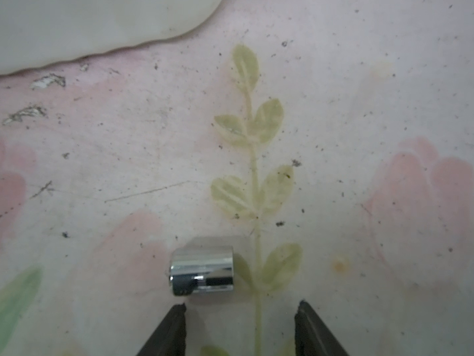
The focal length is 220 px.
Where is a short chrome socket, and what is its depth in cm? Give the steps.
Location: (201, 271)
Edge pixels: (169, 271), (233, 269)
Size in pixels = √((233 − 169)² + (271 − 269)²) = 64 px
Physical size ≈ 2.8 cm
Distance from the camera = focal length × physical size ÷ size in pixels = 220 × 2.8 ÷ 64 = 9.6 cm
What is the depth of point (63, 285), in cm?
10.0
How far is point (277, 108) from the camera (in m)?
0.11
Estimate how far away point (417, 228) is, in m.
0.11
